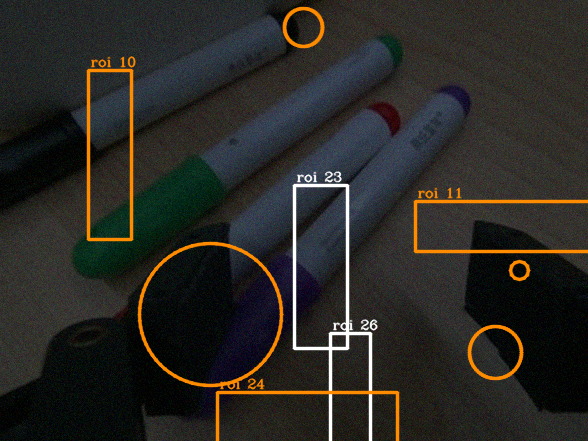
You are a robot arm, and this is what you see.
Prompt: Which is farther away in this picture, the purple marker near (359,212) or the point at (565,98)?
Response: The point at (565,98).

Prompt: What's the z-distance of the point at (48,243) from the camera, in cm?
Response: 13.1 centimeters.

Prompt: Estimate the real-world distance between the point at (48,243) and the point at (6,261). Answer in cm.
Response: 1.3 centimeters.

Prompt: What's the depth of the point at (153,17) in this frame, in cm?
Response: 12.9 centimeters.

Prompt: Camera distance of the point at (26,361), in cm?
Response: 11.5 centimeters.

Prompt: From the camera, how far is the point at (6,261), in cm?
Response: 12.8 centimeters.

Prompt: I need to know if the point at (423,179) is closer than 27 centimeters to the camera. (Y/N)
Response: Y.

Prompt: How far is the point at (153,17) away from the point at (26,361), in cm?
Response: 10.9 centimeters.

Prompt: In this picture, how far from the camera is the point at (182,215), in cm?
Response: 12.3 centimeters.

